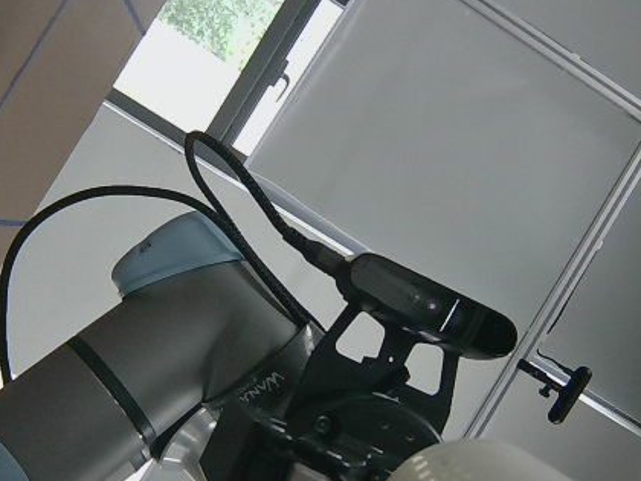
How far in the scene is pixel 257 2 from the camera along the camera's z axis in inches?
109.05

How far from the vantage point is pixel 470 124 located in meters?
2.633

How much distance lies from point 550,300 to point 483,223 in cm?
129.3

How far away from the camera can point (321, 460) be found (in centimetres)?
22.9

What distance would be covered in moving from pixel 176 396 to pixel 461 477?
0.285 metres

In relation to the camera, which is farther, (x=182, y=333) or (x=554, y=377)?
(x=554, y=377)

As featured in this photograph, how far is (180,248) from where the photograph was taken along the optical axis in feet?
1.487

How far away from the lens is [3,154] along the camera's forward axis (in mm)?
974

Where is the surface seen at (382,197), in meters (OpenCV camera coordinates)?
(0.225, -0.155, 2.591)

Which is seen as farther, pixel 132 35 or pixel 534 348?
pixel 534 348

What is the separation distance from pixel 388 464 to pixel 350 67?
2.433m

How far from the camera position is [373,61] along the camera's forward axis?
2.607 m

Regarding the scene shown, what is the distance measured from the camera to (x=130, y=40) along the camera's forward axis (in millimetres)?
1225

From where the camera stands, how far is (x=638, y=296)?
2.719 metres

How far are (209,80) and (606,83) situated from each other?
1713 mm

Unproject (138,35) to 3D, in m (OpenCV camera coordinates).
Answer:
(-0.316, -0.354, 1.245)

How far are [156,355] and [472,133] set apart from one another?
2.359m

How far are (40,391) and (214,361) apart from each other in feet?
0.324

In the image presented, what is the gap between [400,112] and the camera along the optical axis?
2.609m

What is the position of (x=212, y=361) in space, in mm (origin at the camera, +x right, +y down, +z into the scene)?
(-65, 73, 428)

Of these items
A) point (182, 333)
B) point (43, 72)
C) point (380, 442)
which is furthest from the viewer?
point (43, 72)

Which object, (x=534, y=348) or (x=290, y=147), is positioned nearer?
(x=534, y=348)

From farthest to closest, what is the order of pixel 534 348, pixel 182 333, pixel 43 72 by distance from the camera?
1. pixel 534 348
2. pixel 43 72
3. pixel 182 333
